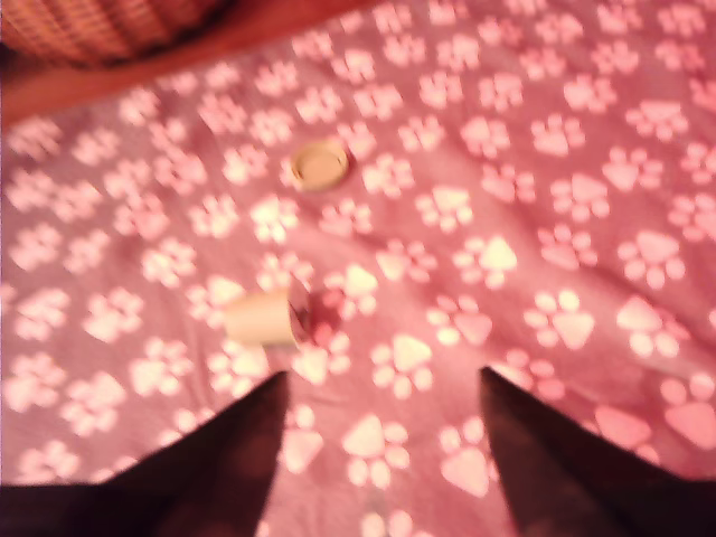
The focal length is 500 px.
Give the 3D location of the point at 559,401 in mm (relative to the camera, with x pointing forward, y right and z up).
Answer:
(234, 91, -59)

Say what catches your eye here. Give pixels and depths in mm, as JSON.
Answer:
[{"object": "paw-print cloth", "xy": [537, 224], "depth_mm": 287}, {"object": "coffee capsule", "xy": [263, 318], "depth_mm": 251}]

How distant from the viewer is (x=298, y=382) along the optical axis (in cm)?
25.8

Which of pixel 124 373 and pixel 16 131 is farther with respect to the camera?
pixel 16 131

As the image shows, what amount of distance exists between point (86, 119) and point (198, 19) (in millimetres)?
127

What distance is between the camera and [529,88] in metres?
0.346

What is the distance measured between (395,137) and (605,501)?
298 millimetres

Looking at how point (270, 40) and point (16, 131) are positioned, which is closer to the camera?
point (16, 131)

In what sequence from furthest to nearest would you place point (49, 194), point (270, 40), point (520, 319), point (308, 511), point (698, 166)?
point (270, 40) > point (49, 194) > point (698, 166) > point (520, 319) > point (308, 511)

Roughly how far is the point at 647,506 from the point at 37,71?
1.770ft

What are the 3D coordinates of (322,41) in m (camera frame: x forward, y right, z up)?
(0.406, -0.031, 0.185)

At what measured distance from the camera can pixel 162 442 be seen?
25.2cm

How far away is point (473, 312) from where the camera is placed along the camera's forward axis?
0.265m

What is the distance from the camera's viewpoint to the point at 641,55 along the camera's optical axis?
1.141 ft

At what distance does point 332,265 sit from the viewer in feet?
0.956

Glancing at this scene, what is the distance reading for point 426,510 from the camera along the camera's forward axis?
0.219 m

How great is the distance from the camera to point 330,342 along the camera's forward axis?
0.878 feet

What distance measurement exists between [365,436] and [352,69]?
273 mm
